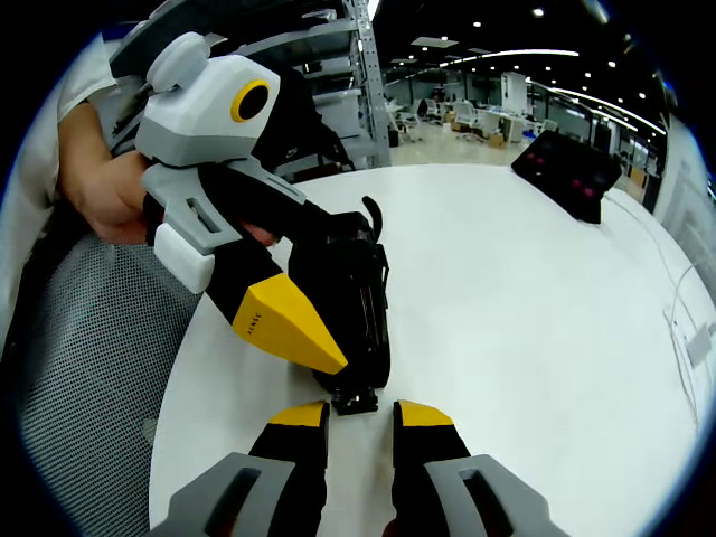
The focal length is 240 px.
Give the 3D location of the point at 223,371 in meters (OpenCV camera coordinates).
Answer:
(-0.113, 0.072, 0.160)

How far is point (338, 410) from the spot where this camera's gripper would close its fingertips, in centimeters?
2.1

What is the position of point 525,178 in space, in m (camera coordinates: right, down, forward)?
(0.329, -0.213, 0.358)

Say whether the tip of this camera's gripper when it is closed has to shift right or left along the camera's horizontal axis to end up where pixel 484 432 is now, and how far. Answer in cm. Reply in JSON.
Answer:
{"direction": "right", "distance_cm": 6.8}

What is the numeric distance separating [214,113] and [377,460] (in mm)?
197

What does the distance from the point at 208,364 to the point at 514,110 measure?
18.246ft

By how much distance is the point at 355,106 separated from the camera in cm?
94.4

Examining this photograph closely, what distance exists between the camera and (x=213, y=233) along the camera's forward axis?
0.08 meters

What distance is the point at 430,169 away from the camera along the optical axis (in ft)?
1.40

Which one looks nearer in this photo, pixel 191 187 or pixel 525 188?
pixel 191 187

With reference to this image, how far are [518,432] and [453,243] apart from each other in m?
0.19

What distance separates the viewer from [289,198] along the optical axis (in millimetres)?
151

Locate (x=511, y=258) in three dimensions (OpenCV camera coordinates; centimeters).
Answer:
(15.3, -2.6, 20.6)

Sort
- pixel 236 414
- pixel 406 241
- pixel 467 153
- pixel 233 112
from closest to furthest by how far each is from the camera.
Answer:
pixel 233 112 < pixel 236 414 < pixel 406 241 < pixel 467 153

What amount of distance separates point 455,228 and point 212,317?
0.29 meters

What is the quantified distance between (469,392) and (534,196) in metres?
0.36

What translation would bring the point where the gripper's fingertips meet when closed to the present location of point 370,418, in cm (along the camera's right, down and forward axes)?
(0.2, 2.0, 0.3)

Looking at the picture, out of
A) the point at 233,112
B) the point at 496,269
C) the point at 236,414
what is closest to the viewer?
the point at 233,112

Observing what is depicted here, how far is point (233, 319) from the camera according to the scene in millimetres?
85

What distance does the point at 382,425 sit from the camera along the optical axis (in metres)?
0.12

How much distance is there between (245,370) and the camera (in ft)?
0.52

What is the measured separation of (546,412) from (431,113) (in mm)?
5711

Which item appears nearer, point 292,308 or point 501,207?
point 292,308

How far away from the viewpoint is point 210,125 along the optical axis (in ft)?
0.25

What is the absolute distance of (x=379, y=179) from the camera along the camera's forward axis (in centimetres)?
41.3

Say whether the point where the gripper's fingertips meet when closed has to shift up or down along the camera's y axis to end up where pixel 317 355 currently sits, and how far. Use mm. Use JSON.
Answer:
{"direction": "up", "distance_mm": 33}
